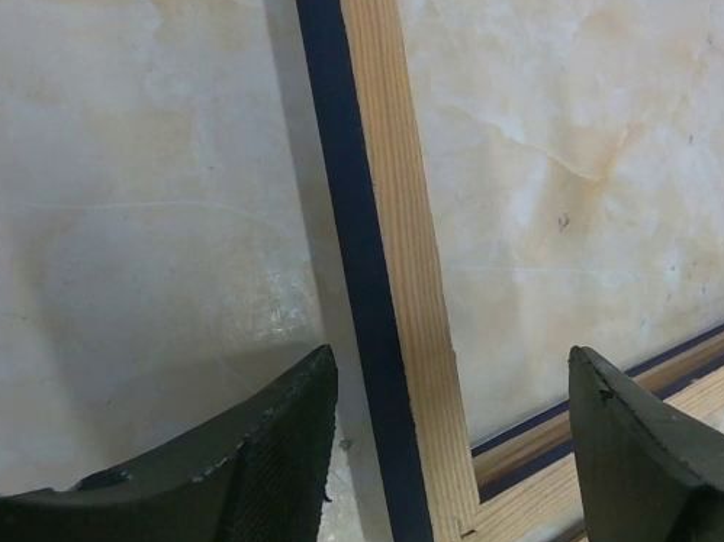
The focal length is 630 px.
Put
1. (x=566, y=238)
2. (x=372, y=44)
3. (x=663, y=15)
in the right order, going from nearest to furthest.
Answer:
(x=372, y=44), (x=566, y=238), (x=663, y=15)

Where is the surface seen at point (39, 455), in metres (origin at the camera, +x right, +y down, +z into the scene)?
(-0.059, 0.035, 0.125)

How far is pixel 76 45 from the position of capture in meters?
0.130

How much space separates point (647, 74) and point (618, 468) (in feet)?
0.590

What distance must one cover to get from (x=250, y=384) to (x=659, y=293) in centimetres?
16.2

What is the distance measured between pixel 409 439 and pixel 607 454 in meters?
0.057

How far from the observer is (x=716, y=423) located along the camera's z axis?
247 mm

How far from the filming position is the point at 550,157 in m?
0.198

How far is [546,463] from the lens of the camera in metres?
0.176

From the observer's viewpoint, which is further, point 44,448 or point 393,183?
point 393,183

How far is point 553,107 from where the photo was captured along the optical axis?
0.651 feet

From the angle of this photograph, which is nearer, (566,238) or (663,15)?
(566,238)

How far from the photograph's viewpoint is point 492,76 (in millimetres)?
185

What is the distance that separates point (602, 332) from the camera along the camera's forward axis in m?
0.209

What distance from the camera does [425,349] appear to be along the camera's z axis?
0.497ft

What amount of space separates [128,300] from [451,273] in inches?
3.29

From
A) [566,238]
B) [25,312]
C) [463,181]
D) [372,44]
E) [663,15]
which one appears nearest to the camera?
[25,312]

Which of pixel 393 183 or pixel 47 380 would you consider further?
pixel 393 183

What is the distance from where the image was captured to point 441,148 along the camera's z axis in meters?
0.175

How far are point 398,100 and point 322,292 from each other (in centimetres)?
4.9

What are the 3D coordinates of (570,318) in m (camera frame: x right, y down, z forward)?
(0.070, 0.016, 0.201)

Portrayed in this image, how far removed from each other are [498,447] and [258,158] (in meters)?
0.105

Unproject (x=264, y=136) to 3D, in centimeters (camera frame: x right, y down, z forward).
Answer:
(-2.2, -3.1, 14.9)
